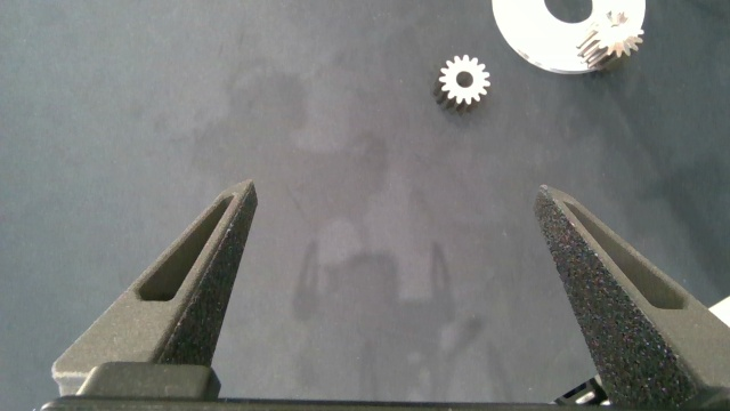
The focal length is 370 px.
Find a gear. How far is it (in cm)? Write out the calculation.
Location: (462, 85)
Edges: (453, 109), (472, 58)
Size in pixels = √((472 - 453)² + (109 - 58)²) = 54 px
True size ≈ 4.4 cm
Depth = focal length · true size / size in pixels = 370 · 4.4 / 54 = 30.1 cm
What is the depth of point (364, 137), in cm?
32.3
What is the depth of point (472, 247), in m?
0.32
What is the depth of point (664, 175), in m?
0.33
